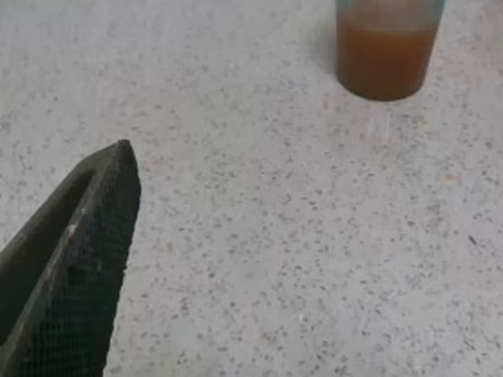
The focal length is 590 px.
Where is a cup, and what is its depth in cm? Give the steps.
Position in the image: (391, 6)
Endpoints: (335, 10), (442, 10)
Span in pixels = 442 − 335 = 107 px
Actual span ≈ 7.4 cm
Depth = focal length × actual span / span in pixels = 590 × 7.4 / 107 = 40.8 cm
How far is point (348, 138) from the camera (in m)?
0.42
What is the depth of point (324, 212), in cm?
36.7
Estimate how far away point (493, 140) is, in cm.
42.2
